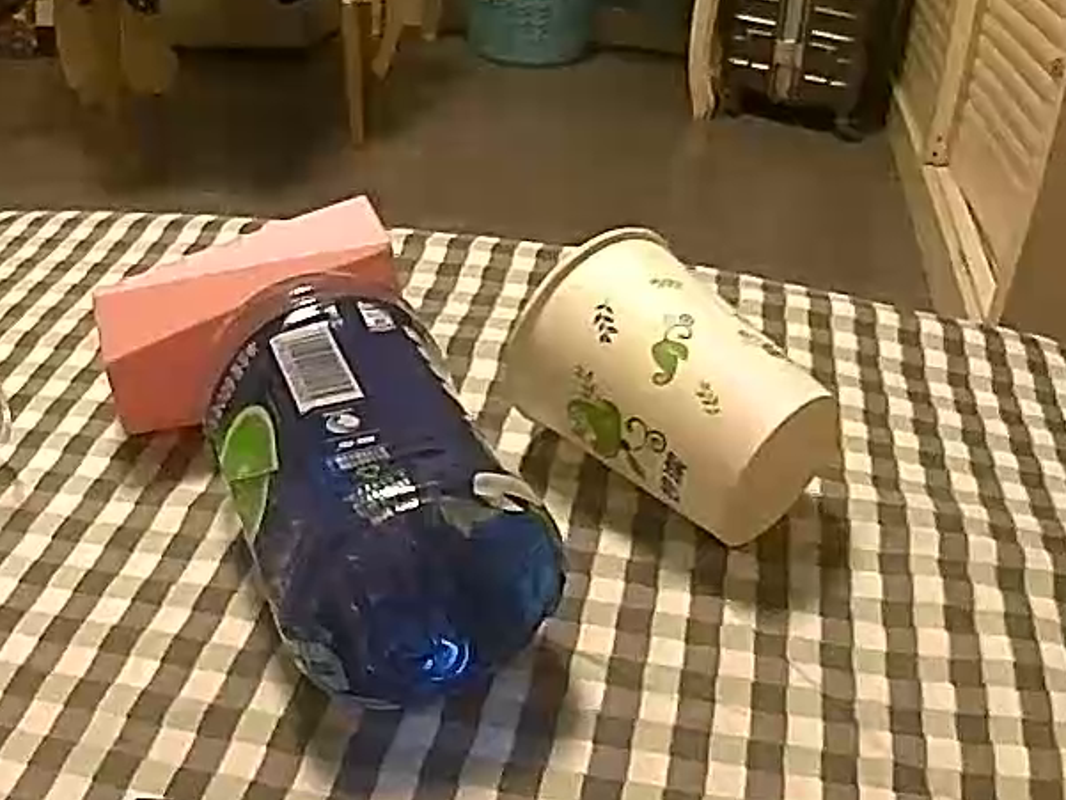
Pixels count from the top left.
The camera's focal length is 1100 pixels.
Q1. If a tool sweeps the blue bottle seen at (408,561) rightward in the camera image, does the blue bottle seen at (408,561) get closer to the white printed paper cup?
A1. yes

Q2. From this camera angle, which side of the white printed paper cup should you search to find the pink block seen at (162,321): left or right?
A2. left

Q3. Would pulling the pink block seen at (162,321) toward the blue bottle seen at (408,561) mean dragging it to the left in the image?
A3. no

